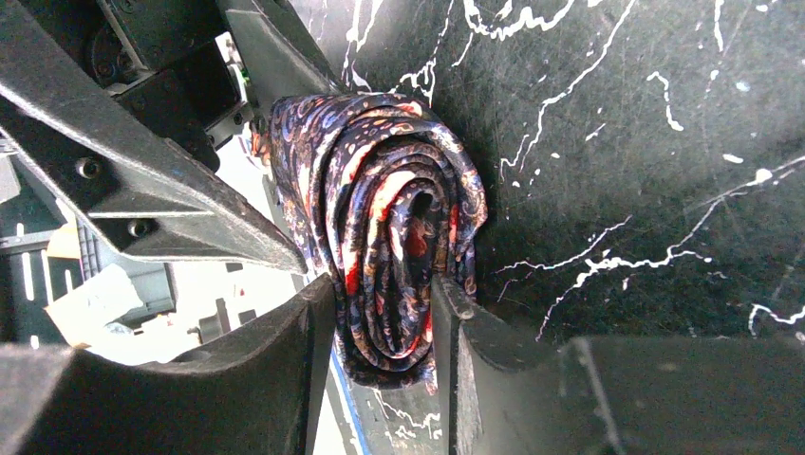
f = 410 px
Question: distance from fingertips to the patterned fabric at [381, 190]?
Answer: My estimate: 4.3 centimetres.

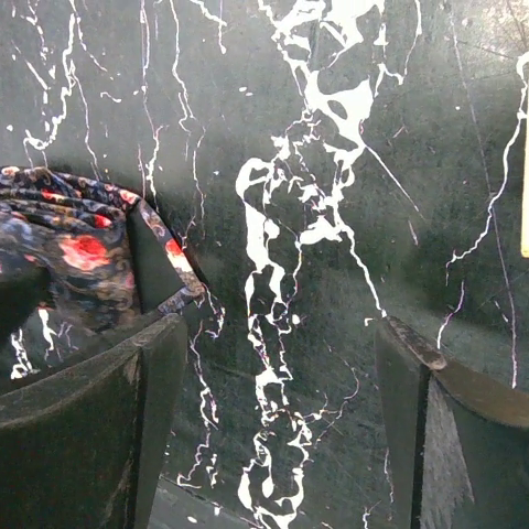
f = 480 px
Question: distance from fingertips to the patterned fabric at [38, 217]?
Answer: My estimate: 14.3 centimetres.

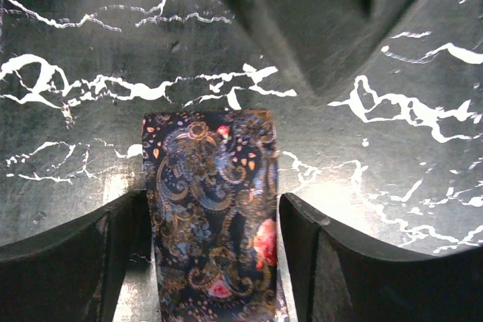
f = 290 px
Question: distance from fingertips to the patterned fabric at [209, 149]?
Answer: My estimate: 4.0 centimetres.

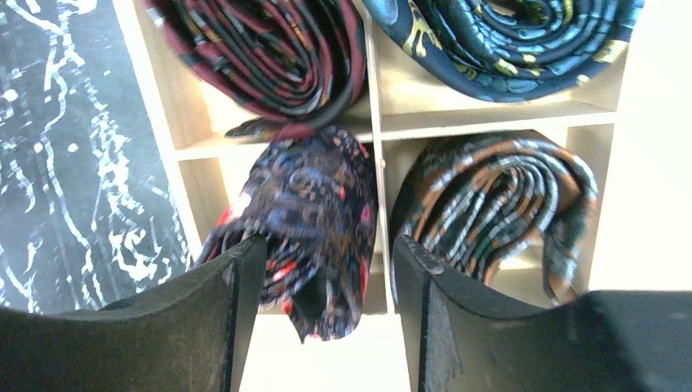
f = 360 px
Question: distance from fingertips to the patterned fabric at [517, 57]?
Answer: My estimate: 10.6 centimetres.

